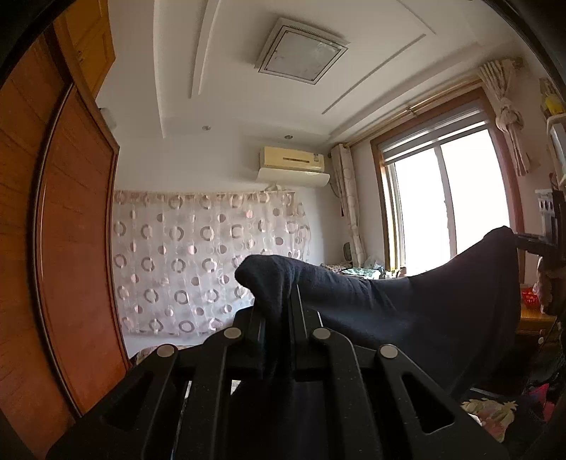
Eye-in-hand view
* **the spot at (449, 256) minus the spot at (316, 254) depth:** -3.5 feet
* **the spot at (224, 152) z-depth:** 7.1 feet
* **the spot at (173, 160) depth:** 6.4 feet
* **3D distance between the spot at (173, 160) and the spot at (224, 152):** 1.8 feet
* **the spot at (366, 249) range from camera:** 7.5 feet
